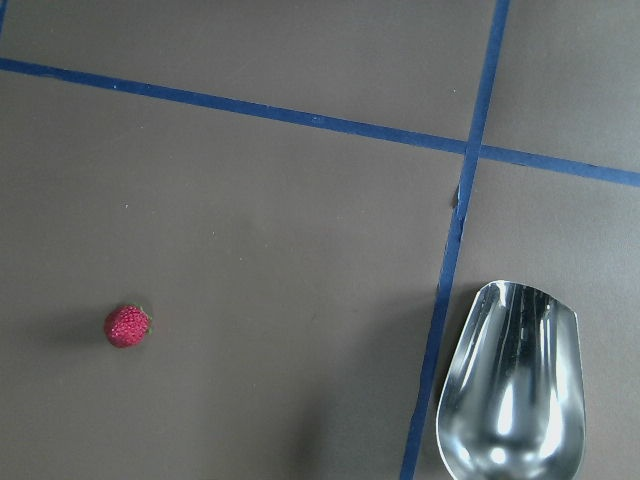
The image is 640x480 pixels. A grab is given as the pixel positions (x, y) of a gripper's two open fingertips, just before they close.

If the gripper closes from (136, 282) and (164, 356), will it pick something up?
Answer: No

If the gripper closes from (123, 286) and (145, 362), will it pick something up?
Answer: Yes

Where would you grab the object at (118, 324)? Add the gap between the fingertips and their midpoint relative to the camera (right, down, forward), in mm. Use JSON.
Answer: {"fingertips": [[122, 293], [141, 356]], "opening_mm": 52, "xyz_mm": [-148, 68, 361]}

